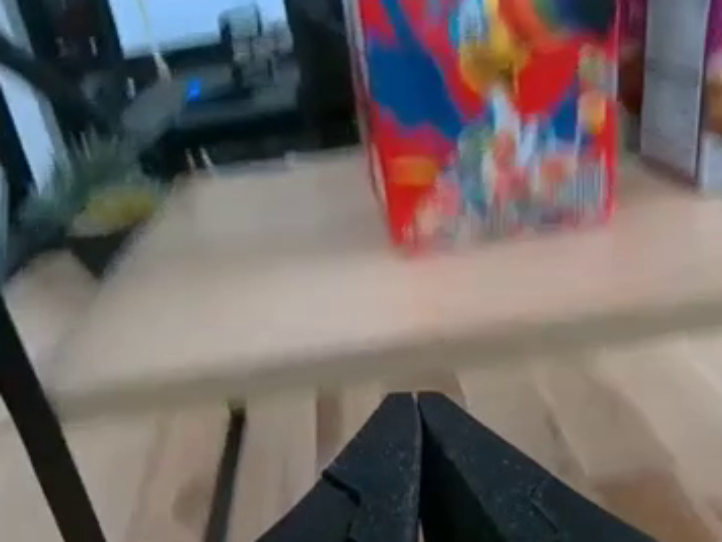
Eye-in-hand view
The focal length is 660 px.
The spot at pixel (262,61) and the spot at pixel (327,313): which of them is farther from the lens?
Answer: the spot at pixel (262,61)
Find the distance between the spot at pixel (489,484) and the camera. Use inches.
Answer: roughly 2.8 inches
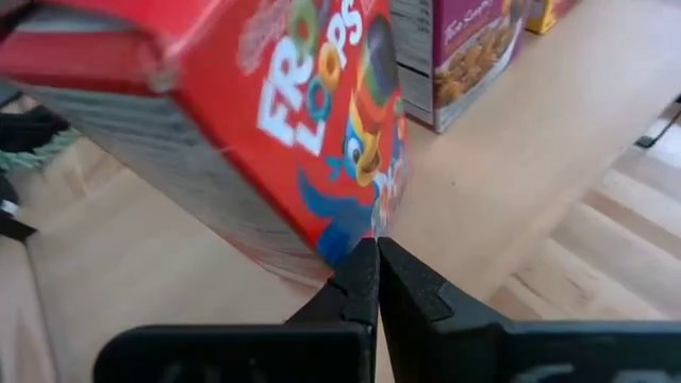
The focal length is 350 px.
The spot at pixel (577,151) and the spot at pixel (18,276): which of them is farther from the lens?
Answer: the spot at pixel (18,276)
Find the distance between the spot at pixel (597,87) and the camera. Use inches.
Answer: roughly 6.6 inches
